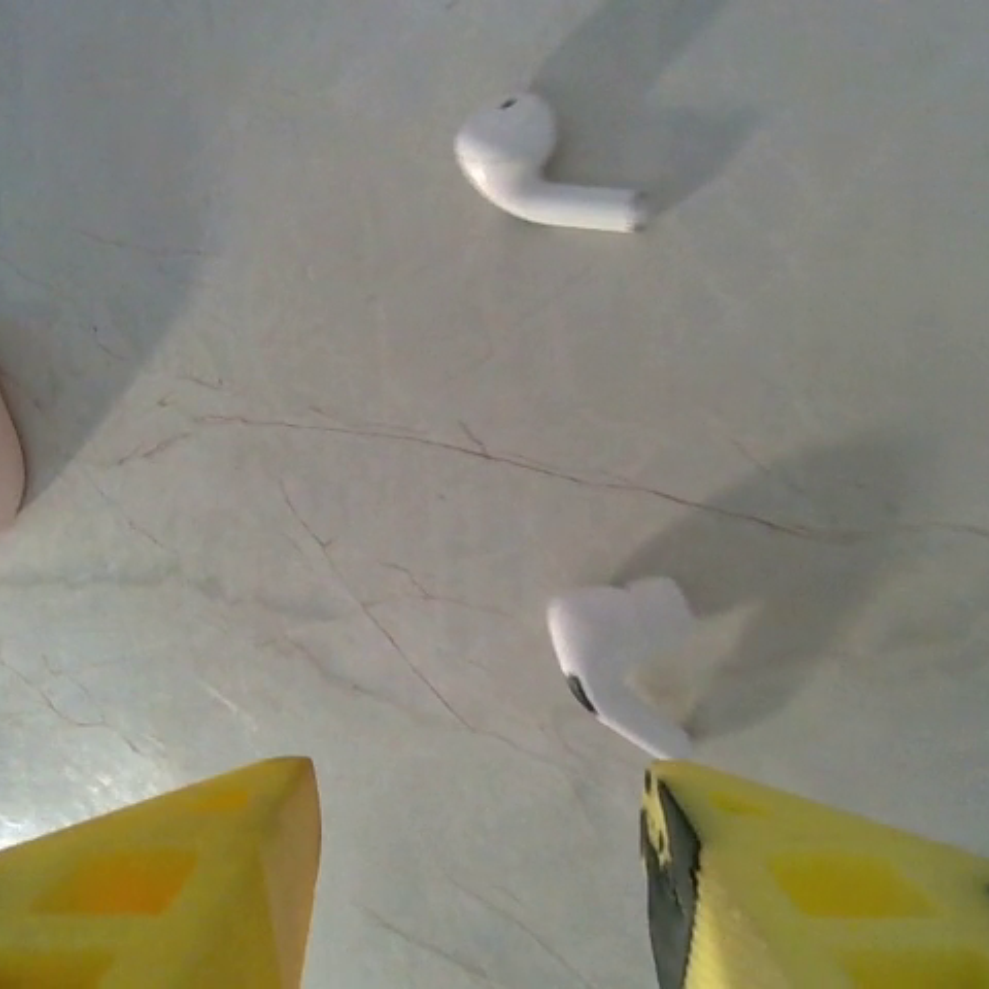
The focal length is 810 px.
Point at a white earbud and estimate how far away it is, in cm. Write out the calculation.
Location: (507, 139)
Opposite edges: (476, 112), (597, 230)
Span in pixels = √((597 - 476)² + (230 - 112)²) = 169 px
Real span ≈ 2.7 cm
Depth = focal length · real span / span in pixels = 810 · 2.7 / 169 = 12.9 cm
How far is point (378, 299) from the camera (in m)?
0.15
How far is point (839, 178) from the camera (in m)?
0.12
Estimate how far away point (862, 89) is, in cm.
11.4
